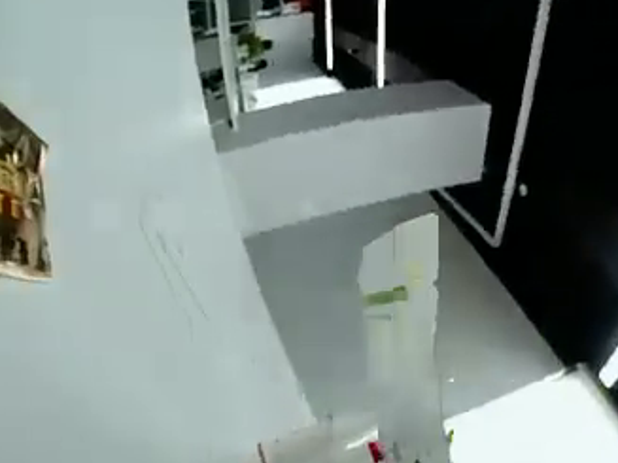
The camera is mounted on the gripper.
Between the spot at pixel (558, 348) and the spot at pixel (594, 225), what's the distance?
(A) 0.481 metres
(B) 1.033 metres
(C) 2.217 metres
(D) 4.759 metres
B
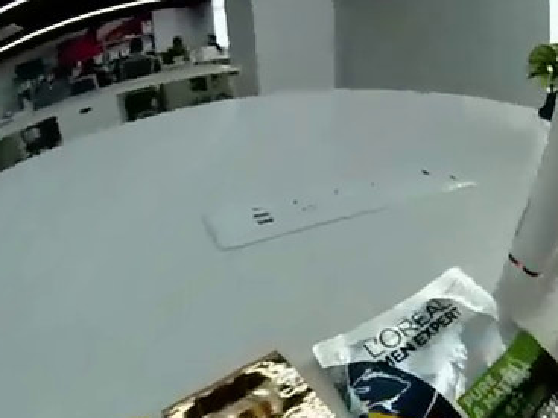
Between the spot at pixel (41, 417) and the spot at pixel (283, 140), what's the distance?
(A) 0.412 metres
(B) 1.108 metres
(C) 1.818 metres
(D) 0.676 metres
A
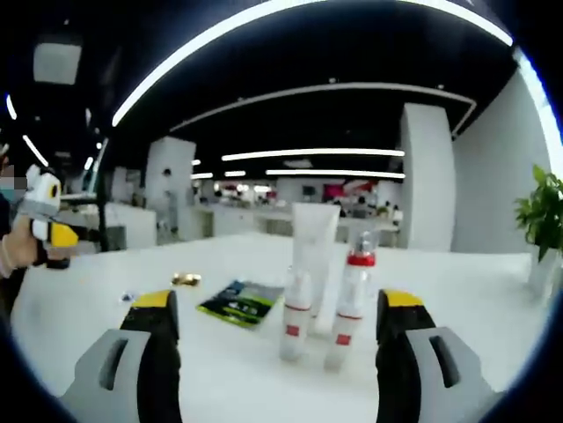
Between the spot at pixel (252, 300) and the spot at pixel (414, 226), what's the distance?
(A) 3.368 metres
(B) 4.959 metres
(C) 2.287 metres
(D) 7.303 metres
C
